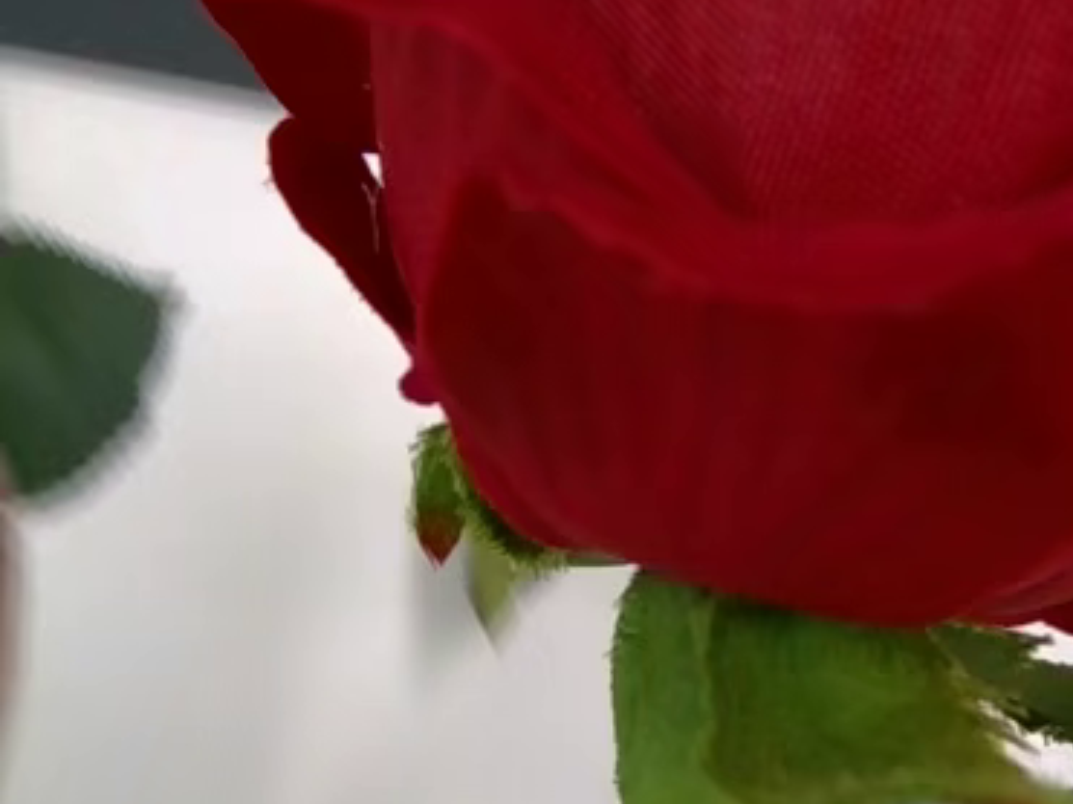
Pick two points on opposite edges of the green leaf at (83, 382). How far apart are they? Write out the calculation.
True size ≈ 6.3 cm
Edges: (83, 258), (83, 467)
Size in pixels = 467 - 258 = 209 px
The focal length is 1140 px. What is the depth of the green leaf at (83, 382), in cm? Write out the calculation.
Depth = focal length × true size / size in pixels = 1140 × 6.3 / 209 = 34.4 cm
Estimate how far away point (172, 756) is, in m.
0.333
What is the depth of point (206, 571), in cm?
34.5
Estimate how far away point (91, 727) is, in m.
0.332
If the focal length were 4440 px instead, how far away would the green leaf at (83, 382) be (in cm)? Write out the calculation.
Depth = focal length × true size / size in pixels = 4440 × 6.3 / 209 = 133.8 cm
